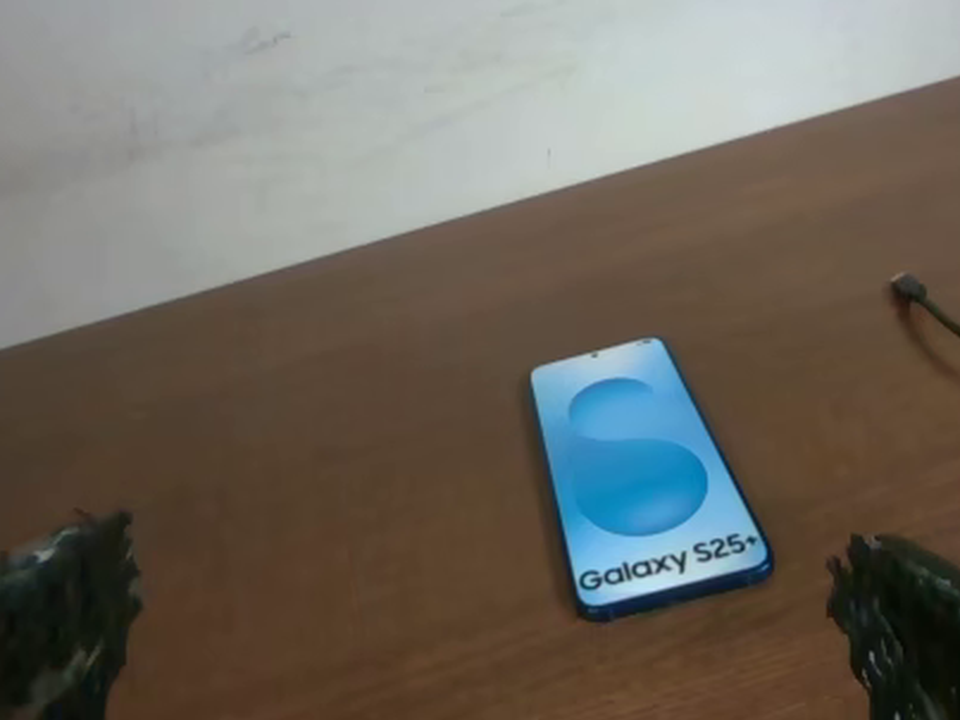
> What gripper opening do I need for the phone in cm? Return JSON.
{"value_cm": 7.2}
